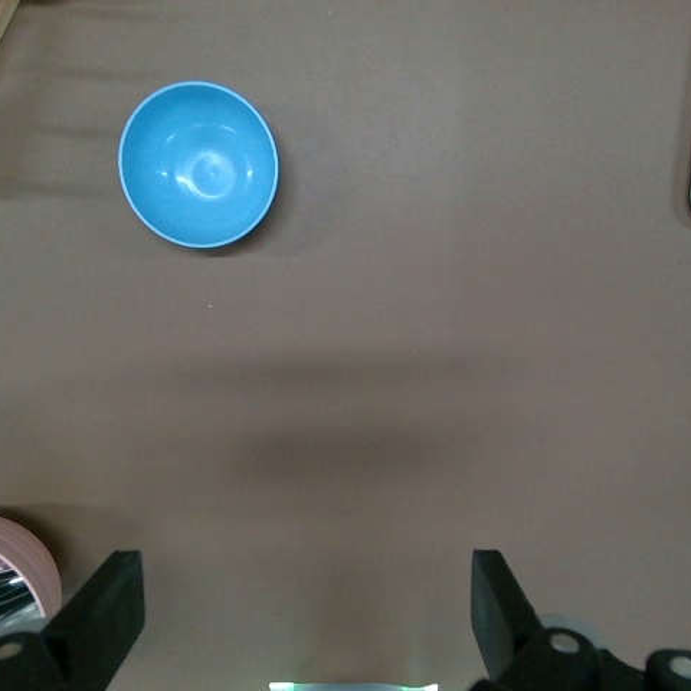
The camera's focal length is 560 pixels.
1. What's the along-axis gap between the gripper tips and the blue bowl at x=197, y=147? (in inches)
roughly 13.8 in
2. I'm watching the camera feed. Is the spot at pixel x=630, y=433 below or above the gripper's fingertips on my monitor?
above
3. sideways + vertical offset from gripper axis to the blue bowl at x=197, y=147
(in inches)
4.8 in left; 8.4 in up
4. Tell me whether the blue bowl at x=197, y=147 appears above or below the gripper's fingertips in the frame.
above
